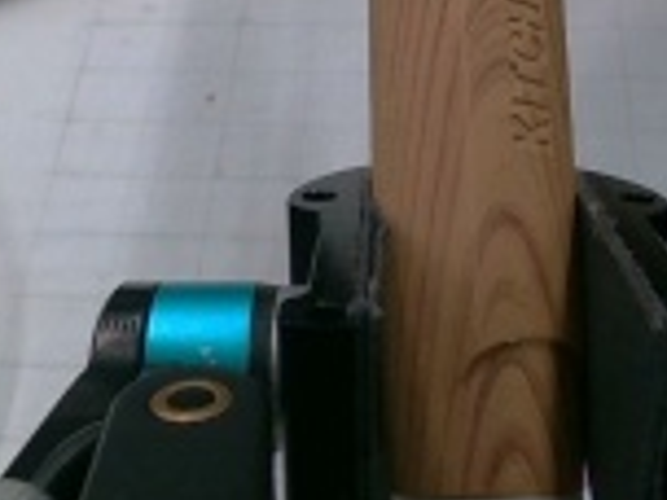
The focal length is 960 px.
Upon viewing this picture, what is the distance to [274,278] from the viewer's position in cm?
25.5

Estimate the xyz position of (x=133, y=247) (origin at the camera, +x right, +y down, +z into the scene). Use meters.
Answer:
(-0.054, -0.001, 0.263)

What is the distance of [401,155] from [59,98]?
9.04 inches

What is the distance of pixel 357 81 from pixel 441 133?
209 mm

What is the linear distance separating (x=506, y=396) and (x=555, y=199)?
1.7cm

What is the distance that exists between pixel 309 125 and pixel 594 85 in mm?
85

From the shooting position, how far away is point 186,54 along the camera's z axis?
0.970ft

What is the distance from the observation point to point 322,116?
28.0cm

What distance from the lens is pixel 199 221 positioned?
0.27 metres

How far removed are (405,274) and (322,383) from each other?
0.052 feet

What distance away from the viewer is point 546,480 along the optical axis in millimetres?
78

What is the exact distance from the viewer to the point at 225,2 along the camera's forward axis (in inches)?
12.00

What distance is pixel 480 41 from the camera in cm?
8.1

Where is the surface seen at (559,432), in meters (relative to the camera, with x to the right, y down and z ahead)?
(0.019, 0.015, 0.079)

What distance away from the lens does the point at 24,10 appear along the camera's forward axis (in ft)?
1.02

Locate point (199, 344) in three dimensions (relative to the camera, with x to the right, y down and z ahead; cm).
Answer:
(-1.0, 0.7, 7.5)

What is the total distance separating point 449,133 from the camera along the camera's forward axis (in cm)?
8.0

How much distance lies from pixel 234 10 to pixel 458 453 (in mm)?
247
